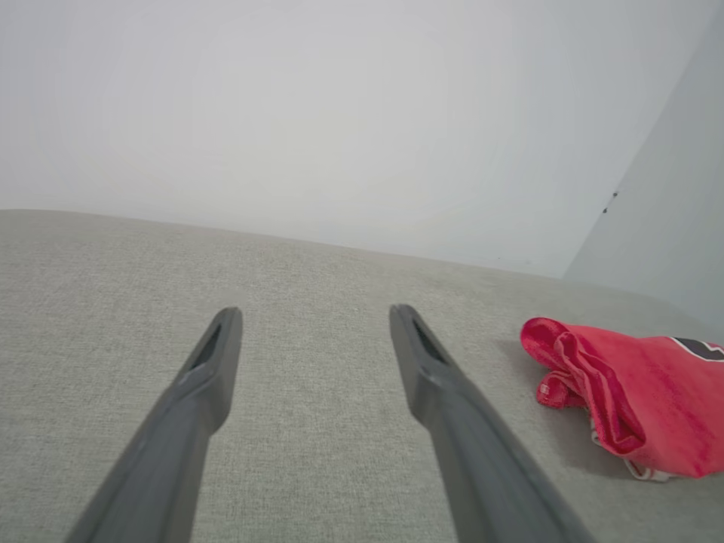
Say the depth of the point at column 225, row 36. (Unit: m) Leave out the unit.
Answer: 0.468
Between the point at column 552, row 183 and the point at column 511, row 65, which is nearer the lens?
Answer: point at column 511, row 65
What distance is the point at column 674, row 510 from the camera at? (Unit: m) Leave out the unit.
Answer: 0.268
Work out how far the point at column 652, row 118 is from the camera's viewpoint. (Unit: m) Leave out the unit.
Answer: 0.690
Give me the depth of the point at column 647, row 392. (Unit: m) Leave out the unit.
Answer: 0.287
Find out if the point at column 418, row 261 is farther than 0.7m from the camera
Reply YES or NO.
Answer: NO
